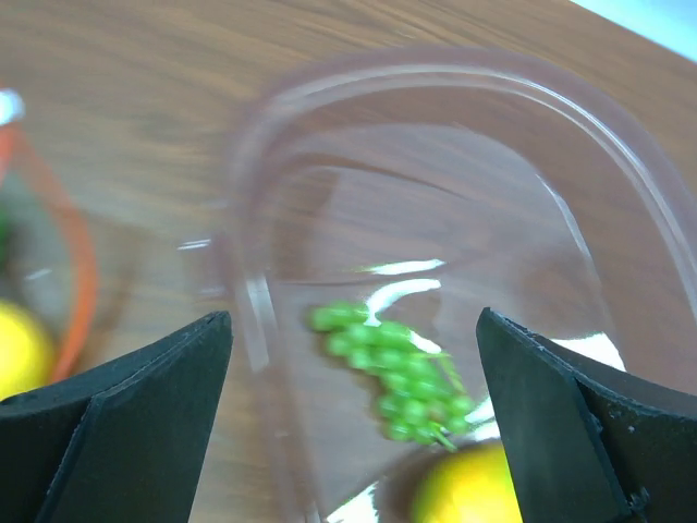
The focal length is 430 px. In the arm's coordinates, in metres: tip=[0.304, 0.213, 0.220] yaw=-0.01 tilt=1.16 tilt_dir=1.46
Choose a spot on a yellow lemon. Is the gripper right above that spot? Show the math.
Yellow lemon: at (468, 489)
Going straight down, the gripper lands at: (297, 357)
Error right in the picture ≈ 0.115 m
Error up in the picture ≈ -0.090 m
Picture right, in the arm's axes = (cos(yaw), sin(yaw)) = (cos(-0.01), sin(-0.01)) = (1.000, -0.010)
Picture up, in the arm's axes = (-sin(yaw), cos(yaw)) = (0.010, 1.000)
Move = error right × picture right + error up × picture up = 0.115 × (1.000, -0.010) + (-0.090) × (0.010, 1.000) = (0.114, -0.091) m
Target = tip + move = (0.304, 0.213) + (0.114, -0.091) = (0.418, 0.122) m
Distance to move = √(0.114² + (-0.091)²) = 0.146 m
Lined up (within 0.02 m)? 0.146 ≥ 0.02, so no
